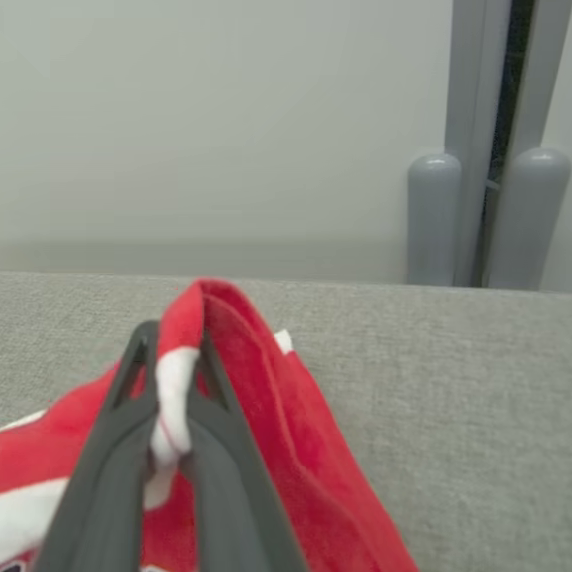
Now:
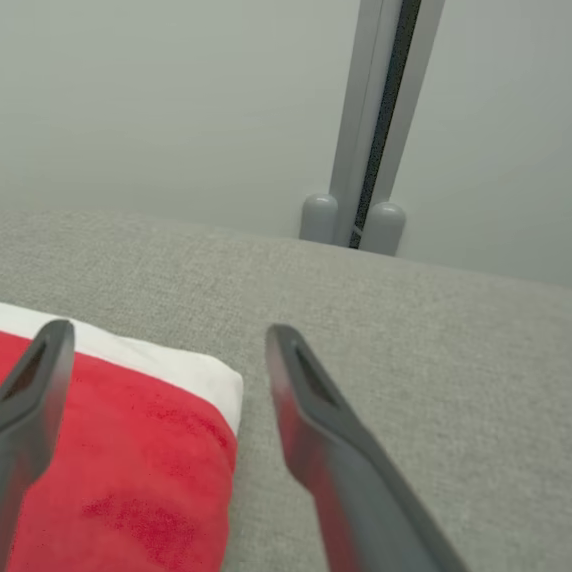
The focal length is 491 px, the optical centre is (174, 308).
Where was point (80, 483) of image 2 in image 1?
out of view
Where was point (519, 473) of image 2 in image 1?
out of view
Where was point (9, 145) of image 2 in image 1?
[25, 173]
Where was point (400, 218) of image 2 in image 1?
[561, 165]
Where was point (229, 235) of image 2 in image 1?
[323, 324]
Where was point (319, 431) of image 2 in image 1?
on the gripper
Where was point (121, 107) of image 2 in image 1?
[137, 100]
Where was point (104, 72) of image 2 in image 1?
[105, 62]
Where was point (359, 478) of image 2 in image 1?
on the gripper
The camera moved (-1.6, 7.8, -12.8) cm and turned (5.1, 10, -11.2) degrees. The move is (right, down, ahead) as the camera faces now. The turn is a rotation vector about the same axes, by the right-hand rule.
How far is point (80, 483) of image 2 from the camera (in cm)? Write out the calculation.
In image 1: out of view, so can't triangulate
Estimated depth: about 13.1 cm
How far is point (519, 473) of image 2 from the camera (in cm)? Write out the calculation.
In image 1: out of view, so can't triangulate
Estimated depth: about 17.1 cm
